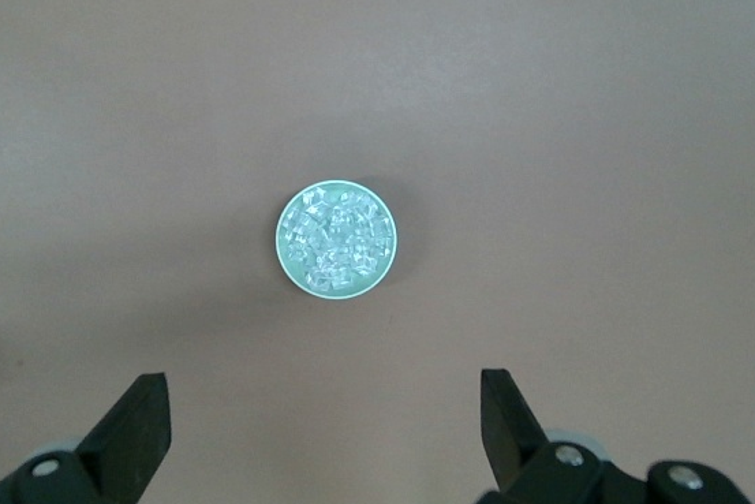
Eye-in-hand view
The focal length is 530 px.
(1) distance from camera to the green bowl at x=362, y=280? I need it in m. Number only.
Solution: 0.601
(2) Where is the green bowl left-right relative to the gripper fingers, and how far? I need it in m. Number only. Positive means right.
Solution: 0.017
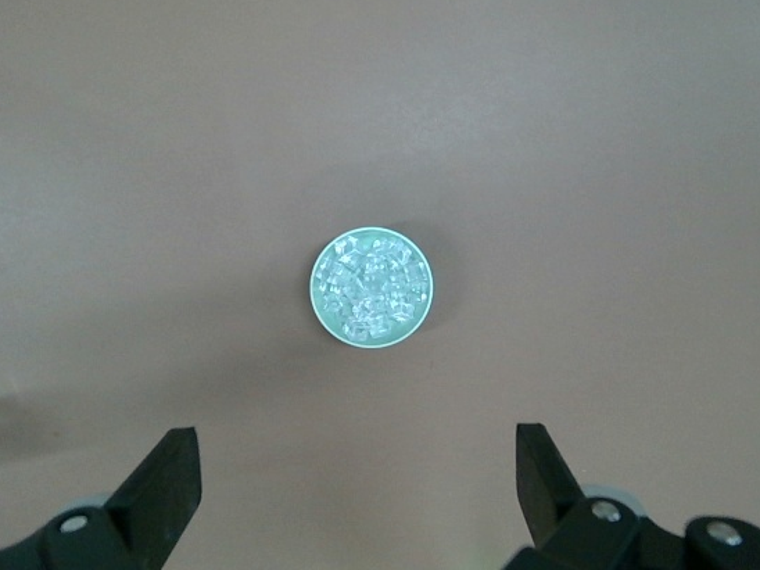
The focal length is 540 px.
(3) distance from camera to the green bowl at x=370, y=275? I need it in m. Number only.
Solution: 0.604
